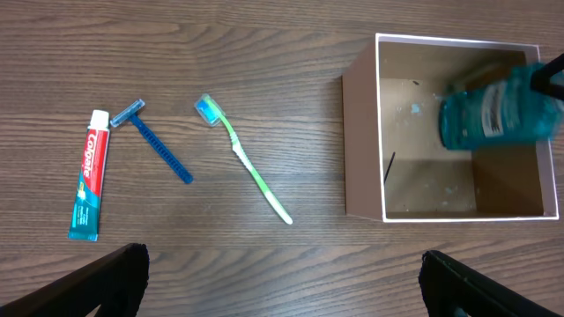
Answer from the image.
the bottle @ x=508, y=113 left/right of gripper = right
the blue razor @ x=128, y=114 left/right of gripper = left
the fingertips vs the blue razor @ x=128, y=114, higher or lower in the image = lower
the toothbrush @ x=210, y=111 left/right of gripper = left
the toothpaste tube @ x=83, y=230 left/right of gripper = left
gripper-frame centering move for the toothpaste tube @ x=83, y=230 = left 8.6 in / down 5.3 in
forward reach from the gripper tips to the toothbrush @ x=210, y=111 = 10.4 in
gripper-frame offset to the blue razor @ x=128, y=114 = left 7.0 in / down 1.0 in / forward 9.7 in
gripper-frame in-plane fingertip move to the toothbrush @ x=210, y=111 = left 3.4 in / down 1.1 in
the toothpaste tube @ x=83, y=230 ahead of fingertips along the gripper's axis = 6.8 in
